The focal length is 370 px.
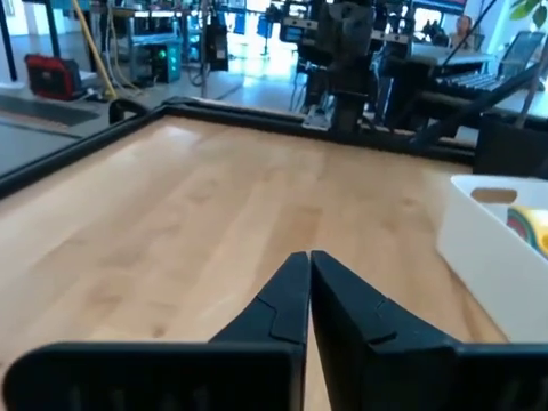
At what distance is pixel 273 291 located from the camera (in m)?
0.08

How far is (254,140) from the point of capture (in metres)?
0.72

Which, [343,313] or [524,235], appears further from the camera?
[524,235]

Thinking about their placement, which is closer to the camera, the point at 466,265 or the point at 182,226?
the point at 466,265

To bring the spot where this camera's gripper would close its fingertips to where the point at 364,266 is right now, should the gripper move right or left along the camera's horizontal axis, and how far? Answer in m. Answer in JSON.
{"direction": "right", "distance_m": 0.083}

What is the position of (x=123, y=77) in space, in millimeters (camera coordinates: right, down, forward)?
(-1784, -1525, 4391)

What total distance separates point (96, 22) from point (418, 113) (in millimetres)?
4177

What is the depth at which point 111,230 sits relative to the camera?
39.7 centimetres

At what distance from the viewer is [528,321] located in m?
0.28

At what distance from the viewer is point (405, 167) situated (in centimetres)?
66.8

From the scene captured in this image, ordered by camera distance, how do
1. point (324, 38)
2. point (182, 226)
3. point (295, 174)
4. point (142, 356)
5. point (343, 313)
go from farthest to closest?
point (295, 174) > point (324, 38) > point (182, 226) > point (343, 313) > point (142, 356)

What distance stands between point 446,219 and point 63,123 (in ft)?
12.46

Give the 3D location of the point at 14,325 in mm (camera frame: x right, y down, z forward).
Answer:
(-193, 90, 271)

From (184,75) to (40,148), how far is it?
8.017 ft

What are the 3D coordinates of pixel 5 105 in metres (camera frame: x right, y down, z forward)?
(-2.741, -1.018, 3.747)

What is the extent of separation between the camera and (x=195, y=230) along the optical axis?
0.41 meters

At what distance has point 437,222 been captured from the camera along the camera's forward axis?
1.602 ft

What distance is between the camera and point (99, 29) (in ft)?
13.34

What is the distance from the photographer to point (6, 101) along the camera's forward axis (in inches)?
152.21

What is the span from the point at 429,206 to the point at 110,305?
434 millimetres

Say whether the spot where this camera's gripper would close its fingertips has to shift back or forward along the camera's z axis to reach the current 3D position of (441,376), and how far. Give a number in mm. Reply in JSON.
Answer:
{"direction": "back", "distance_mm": 72}

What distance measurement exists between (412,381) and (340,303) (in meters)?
0.03

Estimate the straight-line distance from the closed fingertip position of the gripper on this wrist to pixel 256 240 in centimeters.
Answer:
29.9

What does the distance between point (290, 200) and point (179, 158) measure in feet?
0.70

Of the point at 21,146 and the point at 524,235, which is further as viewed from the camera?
the point at 21,146

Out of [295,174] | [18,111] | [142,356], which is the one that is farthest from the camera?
[18,111]

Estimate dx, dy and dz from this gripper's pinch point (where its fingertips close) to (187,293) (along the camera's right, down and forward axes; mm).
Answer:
(-85, 57, 212)
